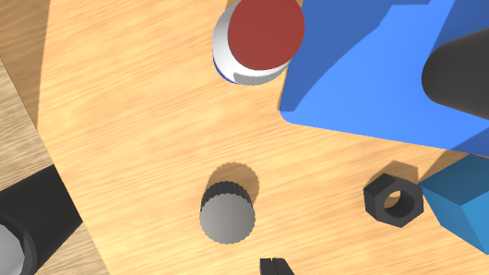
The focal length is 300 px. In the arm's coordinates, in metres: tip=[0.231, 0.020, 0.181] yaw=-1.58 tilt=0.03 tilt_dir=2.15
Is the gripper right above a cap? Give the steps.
Cap: pixel (227, 213)
Where the gripper would land: (248, 187)
Offset right in the image ≈ -0.020 m
Offset up in the image ≈ -0.011 m
Image right, in the arm's axes = (cos(yaw), sin(yaw)) = (cos(-1.58), sin(-1.58)) = (-0.009, -1.000)
Image up, in the arm's axes = (-sin(yaw), cos(yaw)) = (1.000, -0.009)
Move = offset right × image right + offset up × image up = -0.020 × (-0.009, -1.000) + (-0.011) × (1.000, -0.009) = (-0.011, 0.020) m
Goal = tip + move = (0.231, 0.020) + (-0.011, 0.020) = (0.220, 0.040) m
Length of the move = √((-0.011)² + 0.020²) = 0.023 m
Lined up (within 0.02 m)? 0.023 ≥ 0.02, so no
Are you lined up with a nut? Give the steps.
Nut: pixel (403, 205)
Where the gripper would land: (248, 187)
Offset right in the image ≈ 0.135 m
Offset up in the image ≈ -0.014 m
Image right, in the arm's axes = (cos(yaw), sin(yaw)) = (cos(-1.58), sin(-1.58)) = (-0.009, -1.000)
Image up, in the arm's axes = (-sin(yaw), cos(yaw)) = (1.000, -0.009)
Move = offset right × image right + offset up × image up = 0.135 × (-0.009, -1.000) + (-0.014) × (1.000, -0.009) = (-0.015, -0.135) m
Goal = tip + move = (0.231, 0.020) + (-0.015, -0.135) = (0.216, -0.115) m
Length of the move = √((-0.015)² + (-0.135)²) = 0.136 m
Lined up (within 0.02 m)? 0.136 ≥ 0.02, so no
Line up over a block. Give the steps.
Block: pixel (466, 200)
Where the gripper would land: (248, 187)
Offset right in the image ≈ 0.154 m
Offset up in the image ≈ 0.006 m, ignoring height (the point only appears below the landing spot because of the viewpoint)
Image right, in the arm's axes = (cos(yaw), sin(yaw)) = (cos(-1.58), sin(-1.58)) = (-0.009, -1.000)
Image up, in the arm's axes = (-sin(yaw), cos(yaw)) = (1.000, -0.009)
Move = offset right × image right + offset up × image up = 0.154 × (-0.009, -1.000) + 0.006 × (1.000, -0.009) = (0.005, -0.154) m
Goal = tip + move = (0.231, 0.020) + (0.005, -0.154) = (0.236, -0.134) m
Length of the move = √(0.005² + (-0.154)²) = 0.154 m
Lined up before moving (within 0.02 m)? 0.154 ≥ 0.02, so no
